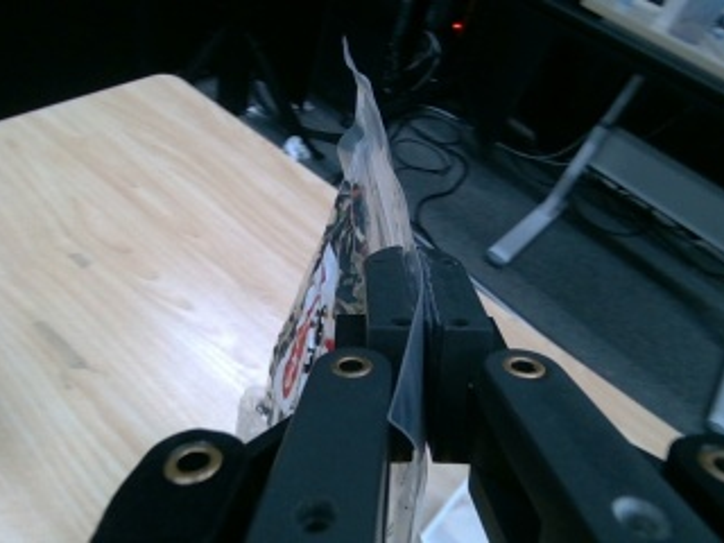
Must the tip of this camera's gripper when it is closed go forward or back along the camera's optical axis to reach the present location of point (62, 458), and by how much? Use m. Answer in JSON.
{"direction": "forward", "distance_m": 0.234}

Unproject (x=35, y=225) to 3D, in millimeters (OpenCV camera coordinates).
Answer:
(-311, -44, 467)

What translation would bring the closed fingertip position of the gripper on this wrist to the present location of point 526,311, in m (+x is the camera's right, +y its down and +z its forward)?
(0.451, 0.105, 1.264)

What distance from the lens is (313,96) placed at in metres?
1.728

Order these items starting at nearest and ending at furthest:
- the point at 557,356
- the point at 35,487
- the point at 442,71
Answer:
the point at 35,487, the point at 557,356, the point at 442,71

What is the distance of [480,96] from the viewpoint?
5.554ft

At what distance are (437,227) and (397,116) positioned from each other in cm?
54.0

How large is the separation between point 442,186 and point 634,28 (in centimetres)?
80.3

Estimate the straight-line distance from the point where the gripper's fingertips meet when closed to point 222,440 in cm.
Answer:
5.9

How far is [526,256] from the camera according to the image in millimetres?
1523

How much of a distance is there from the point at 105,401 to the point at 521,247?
1335 mm

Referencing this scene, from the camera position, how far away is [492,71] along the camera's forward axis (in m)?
1.625

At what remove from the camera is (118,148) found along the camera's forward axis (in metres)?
0.559

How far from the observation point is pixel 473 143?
6.145ft

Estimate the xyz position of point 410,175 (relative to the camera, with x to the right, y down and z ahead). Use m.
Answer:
(0.164, -0.324, 1.659)

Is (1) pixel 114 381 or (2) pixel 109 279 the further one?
(2) pixel 109 279

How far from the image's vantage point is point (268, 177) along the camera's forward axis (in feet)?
1.907

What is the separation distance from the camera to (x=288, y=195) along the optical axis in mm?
568

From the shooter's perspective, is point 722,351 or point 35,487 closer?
point 35,487

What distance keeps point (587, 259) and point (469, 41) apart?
87.8 cm

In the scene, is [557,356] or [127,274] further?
[557,356]

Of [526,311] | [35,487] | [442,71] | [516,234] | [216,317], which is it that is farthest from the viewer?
[442,71]

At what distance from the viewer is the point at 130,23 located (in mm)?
1174

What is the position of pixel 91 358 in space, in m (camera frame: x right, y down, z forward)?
(-0.218, 0.070, 0.397)

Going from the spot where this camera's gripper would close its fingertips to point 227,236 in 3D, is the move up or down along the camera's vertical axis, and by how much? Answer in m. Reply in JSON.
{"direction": "up", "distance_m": 0.043}

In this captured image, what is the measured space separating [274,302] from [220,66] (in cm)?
125.8

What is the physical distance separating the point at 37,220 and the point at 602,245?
1.622 m
